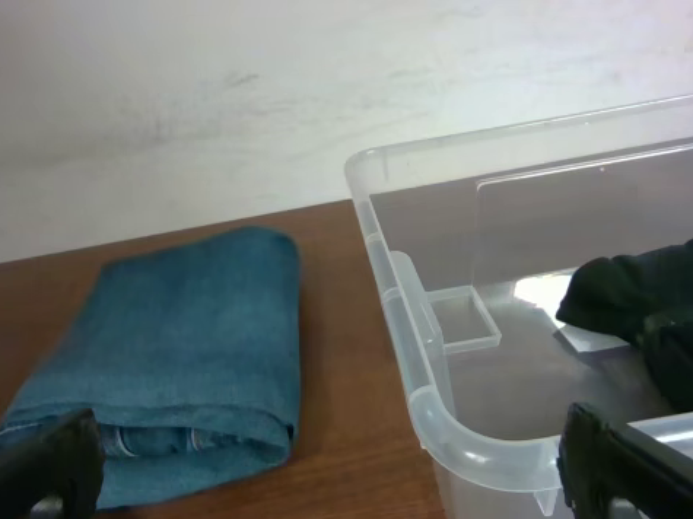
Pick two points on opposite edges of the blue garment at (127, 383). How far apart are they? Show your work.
Actual size ≈ 19.1 cm
Edges: (5, 416), (297, 339)
Apparent size = √((297 − 5)² + (416 − 339)²) = 302 px
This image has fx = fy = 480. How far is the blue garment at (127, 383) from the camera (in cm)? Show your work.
Distance = focal length × actual size / apparent size = 480 × 19.1 / 302 = 30.4 cm
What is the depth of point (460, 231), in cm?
38.3
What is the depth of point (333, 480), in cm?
27.5
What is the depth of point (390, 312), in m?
0.19
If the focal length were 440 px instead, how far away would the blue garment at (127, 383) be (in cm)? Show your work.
Distance = focal length × actual size / apparent size = 440 × 19.1 / 302 = 27.8 cm
